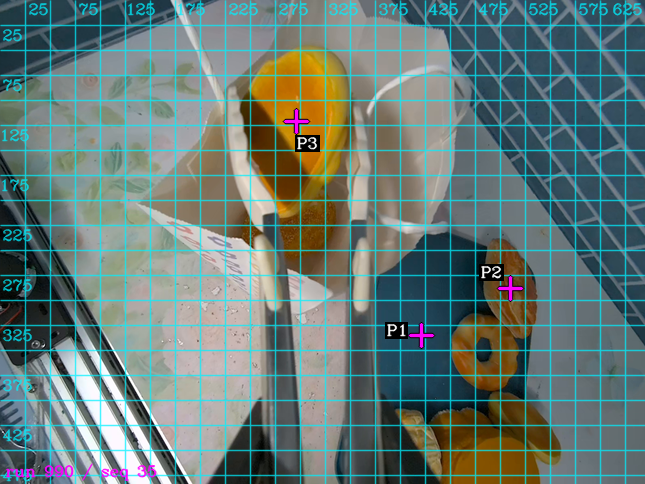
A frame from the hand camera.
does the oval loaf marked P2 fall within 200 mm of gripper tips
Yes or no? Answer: No
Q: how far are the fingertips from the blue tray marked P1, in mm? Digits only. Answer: 377
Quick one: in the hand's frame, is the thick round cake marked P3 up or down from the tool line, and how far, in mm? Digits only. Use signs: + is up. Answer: +81
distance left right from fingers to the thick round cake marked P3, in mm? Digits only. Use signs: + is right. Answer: -8
